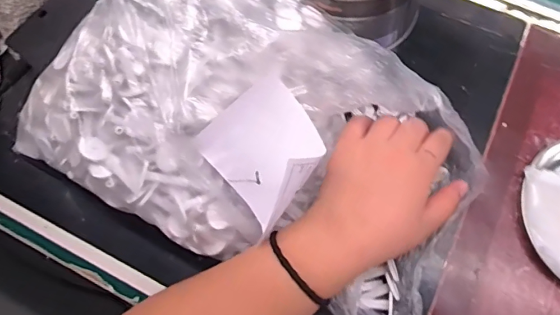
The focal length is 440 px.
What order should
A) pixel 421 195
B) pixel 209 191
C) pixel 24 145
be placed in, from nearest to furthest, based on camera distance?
pixel 421 195
pixel 209 191
pixel 24 145

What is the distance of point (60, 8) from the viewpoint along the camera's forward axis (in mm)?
418

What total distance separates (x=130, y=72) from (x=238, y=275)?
0.508 ft

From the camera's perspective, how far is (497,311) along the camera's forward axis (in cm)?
32.5

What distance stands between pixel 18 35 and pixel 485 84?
415 mm

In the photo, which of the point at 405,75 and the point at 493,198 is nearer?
the point at 405,75

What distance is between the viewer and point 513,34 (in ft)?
1.291

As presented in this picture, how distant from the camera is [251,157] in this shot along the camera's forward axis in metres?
0.316

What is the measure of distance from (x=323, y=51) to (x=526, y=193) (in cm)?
19.5

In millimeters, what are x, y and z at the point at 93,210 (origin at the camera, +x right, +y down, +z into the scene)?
(-150, 42, 390)

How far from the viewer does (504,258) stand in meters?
0.334

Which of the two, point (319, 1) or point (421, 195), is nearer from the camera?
point (421, 195)

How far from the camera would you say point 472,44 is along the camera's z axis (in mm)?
399

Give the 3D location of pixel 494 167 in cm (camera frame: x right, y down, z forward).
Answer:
(18.1, 0.9, 35.6)

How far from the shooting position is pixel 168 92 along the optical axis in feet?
0.982

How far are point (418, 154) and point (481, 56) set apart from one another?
0.160 m

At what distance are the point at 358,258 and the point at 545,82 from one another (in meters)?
0.247

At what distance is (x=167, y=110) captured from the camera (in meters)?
0.297

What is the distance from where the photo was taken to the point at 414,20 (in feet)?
1.339

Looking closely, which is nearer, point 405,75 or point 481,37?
point 405,75

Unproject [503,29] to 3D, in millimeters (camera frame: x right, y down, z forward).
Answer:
(215, -123, 397)

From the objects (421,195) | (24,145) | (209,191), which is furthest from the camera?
(24,145)

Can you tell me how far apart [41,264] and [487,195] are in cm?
150.5
